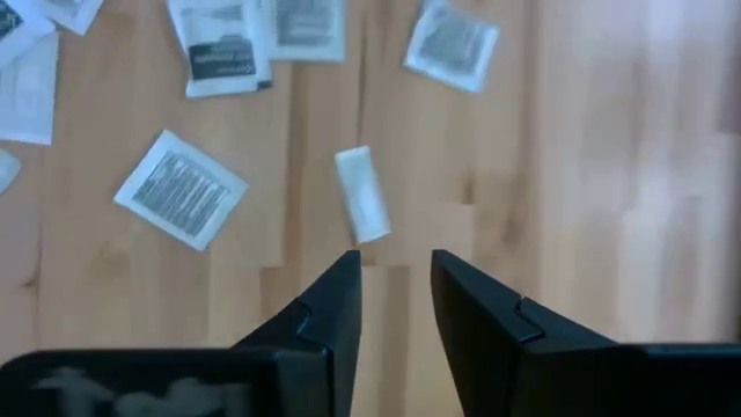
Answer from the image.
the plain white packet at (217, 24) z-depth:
21.9cm
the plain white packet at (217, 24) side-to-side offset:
10.0cm to the left
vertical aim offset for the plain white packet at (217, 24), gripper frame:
7.8cm up
